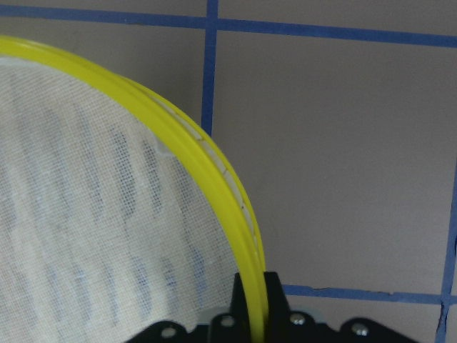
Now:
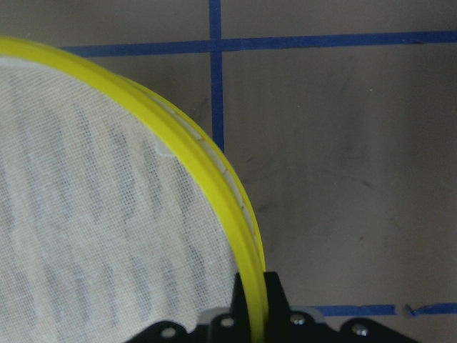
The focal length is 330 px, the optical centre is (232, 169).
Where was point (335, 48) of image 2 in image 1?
[60, 21]
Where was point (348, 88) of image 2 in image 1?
hidden
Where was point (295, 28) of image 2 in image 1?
out of view
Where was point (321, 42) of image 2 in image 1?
[47, 14]
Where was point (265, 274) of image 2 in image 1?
on the gripper
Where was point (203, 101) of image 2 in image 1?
out of view
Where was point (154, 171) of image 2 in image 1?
moved
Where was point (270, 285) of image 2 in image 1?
on the gripper
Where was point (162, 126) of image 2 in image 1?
moved
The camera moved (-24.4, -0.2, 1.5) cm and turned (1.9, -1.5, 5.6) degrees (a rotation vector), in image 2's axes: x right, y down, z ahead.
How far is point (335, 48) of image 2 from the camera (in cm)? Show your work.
In image 1: (60, 21)
Lens distortion: small
Without the rotation = (60, 21) rotated by (-1.9, 1.5, -5.6) degrees = (60, 52)
Parallax in x = 60 − 335 = -275 px
Pixels from centre = 60 − 232 = -172 px
Depth = (focal length × move right − pixels from centre × move ahead) ÷ parallax = (330 × (-24.4) − (-172) × 1.5) ÷ (-275) = (-8052 − (-258)) ÷ (-275) = -7794 ÷ (-275) = 28.3 cm
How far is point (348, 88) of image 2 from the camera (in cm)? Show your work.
In image 1: hidden, so can't triangulate
Depth by eye ≈ 28.4 cm
